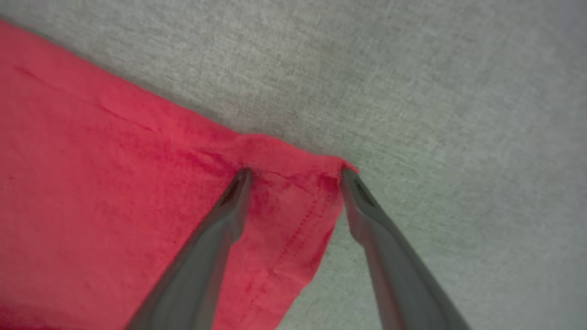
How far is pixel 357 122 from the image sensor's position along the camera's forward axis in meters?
0.090

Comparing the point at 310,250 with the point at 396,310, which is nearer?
the point at 396,310

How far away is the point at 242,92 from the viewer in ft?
0.278

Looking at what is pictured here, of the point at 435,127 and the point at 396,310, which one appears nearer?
the point at 396,310

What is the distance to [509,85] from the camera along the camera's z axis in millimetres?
88

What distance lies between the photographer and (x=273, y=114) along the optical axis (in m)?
0.088

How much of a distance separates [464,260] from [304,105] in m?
0.120

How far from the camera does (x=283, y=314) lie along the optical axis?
0.124 meters

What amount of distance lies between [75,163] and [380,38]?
131 mm

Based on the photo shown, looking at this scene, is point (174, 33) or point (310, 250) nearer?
point (174, 33)

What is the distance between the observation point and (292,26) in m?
0.078

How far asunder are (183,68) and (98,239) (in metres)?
0.093

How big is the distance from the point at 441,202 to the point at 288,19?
0.336 feet

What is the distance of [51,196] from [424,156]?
166 millimetres

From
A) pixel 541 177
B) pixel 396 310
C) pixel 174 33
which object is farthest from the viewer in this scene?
pixel 541 177

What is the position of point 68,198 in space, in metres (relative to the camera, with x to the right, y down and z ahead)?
(-0.100, 0.016, 0.096)

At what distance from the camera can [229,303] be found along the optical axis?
0.396 ft

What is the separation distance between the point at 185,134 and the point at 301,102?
0.047 m

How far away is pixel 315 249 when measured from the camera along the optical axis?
107 mm

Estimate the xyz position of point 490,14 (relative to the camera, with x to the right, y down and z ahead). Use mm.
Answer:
(74, -55, 79)

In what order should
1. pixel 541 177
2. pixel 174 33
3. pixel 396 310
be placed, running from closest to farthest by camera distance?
pixel 396 310 < pixel 174 33 < pixel 541 177

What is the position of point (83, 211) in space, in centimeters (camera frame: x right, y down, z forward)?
(-9.5, 2.3, 9.9)

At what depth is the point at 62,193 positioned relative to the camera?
0.095m
